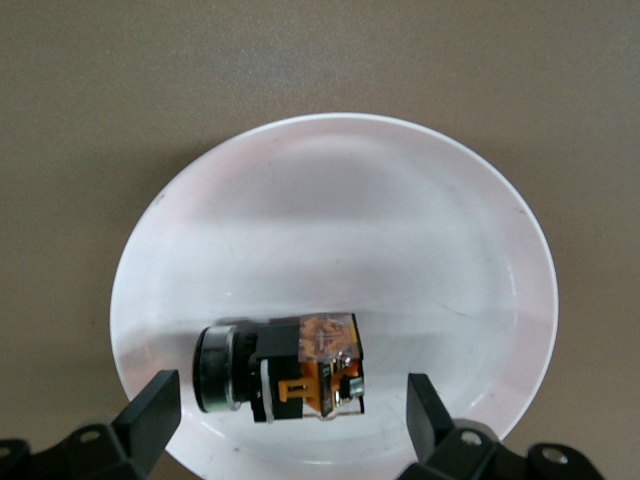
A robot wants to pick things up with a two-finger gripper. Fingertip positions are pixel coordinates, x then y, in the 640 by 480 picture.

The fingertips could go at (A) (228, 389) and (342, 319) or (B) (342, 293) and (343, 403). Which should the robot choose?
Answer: B

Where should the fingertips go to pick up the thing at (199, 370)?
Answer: [[182, 349], [377, 362]]

